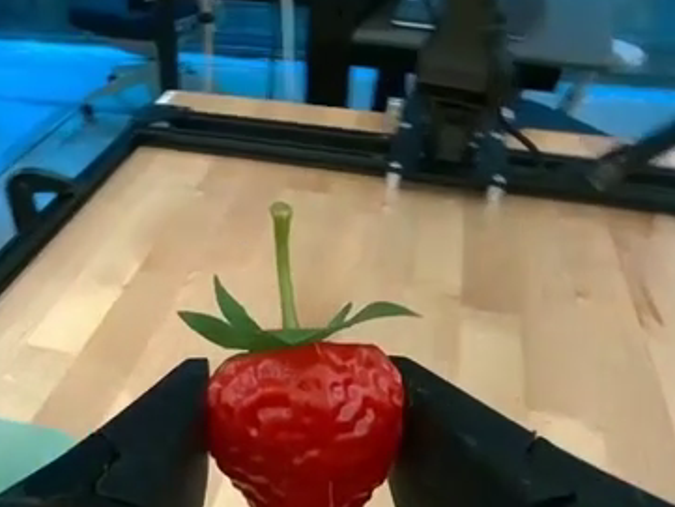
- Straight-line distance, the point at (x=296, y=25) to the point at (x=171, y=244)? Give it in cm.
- About 57.0 cm apart.
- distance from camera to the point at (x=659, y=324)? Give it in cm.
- 53.9 cm.
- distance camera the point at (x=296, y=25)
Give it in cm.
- The depth is 100.2 cm.
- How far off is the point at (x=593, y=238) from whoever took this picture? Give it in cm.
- It's roughly 64.1 cm from the lens.
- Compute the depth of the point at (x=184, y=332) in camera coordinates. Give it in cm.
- Its depth is about 47.4 cm.
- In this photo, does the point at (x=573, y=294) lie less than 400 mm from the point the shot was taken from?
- no
